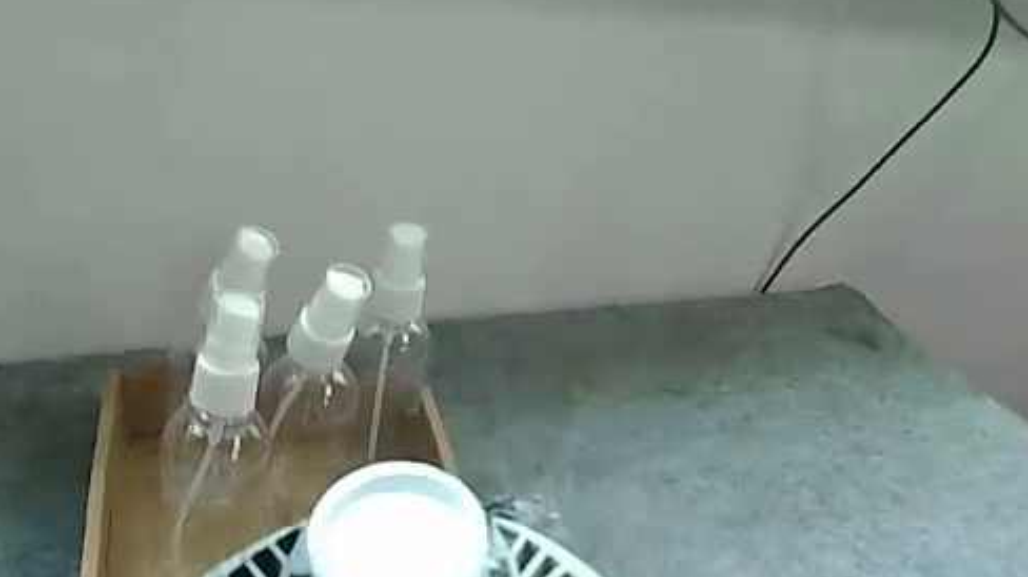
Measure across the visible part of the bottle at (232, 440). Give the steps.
Actual size: about 3.8 cm
Opposite edges: (162, 442), (271, 439)
Apparent size = sqrt((271 - 162)^2 + (442 - 439)^2) = 109 px
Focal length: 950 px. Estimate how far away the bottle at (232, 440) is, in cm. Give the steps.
Distance from the camera = focal length * actual size / apparent size = 950 * 3.8 / 109 = 33.1 cm
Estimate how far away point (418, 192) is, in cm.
54.0
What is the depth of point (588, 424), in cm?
53.2
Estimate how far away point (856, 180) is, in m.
0.688
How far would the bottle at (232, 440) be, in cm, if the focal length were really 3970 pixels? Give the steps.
Distance from the camera = focal length * actual size / apparent size = 3970 * 3.8 / 109 = 138.4 cm
